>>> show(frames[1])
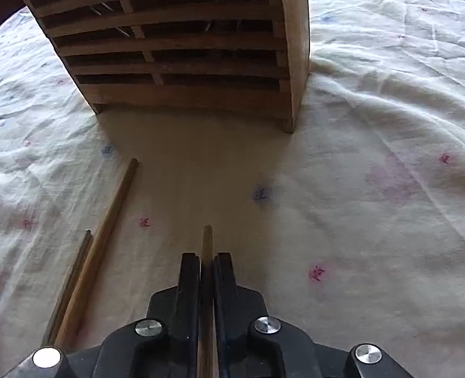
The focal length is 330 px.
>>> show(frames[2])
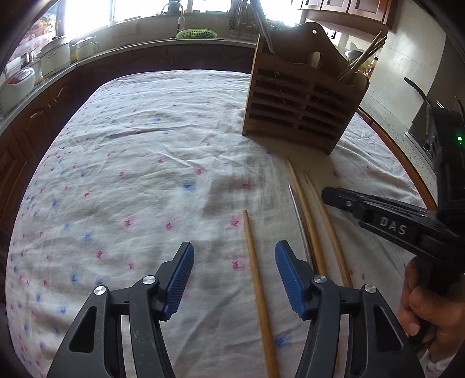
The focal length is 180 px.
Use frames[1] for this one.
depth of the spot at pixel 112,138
0.191 meters
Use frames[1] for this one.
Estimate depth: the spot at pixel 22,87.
0.261 meters
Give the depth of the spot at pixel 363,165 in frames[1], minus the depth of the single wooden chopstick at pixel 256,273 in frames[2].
0.024 meters
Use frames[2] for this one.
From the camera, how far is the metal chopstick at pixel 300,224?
0.159 meters
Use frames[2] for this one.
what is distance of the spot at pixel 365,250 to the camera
0.154 meters
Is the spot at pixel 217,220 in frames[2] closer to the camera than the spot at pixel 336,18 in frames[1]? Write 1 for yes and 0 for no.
1
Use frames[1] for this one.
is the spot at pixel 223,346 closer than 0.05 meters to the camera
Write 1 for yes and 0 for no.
0
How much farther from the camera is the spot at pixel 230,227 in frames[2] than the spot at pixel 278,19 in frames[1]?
0.030 meters
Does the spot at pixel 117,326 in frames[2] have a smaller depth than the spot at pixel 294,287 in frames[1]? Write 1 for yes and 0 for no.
1
